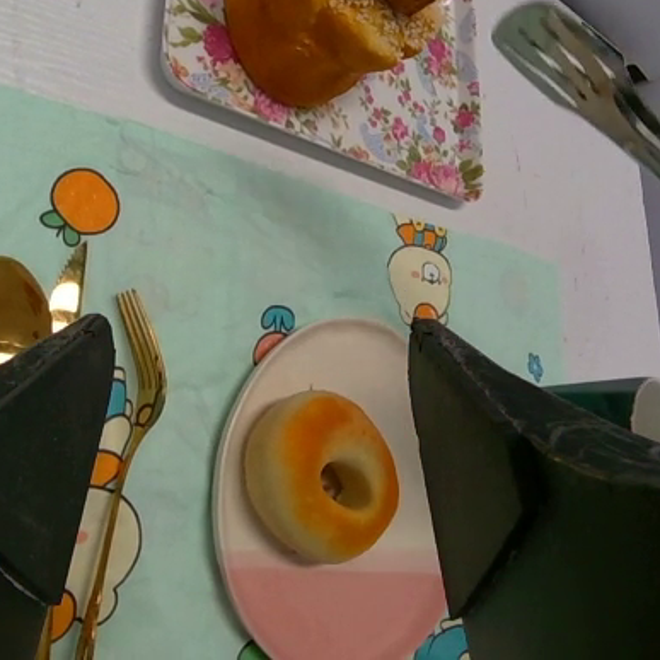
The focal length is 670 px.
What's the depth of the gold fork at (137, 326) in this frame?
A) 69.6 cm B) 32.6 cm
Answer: B)
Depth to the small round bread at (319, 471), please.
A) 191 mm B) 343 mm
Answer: B)
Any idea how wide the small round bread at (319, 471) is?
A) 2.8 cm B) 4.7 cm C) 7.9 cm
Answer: C)
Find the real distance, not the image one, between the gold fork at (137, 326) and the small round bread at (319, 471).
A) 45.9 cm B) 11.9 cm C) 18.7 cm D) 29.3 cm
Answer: B)
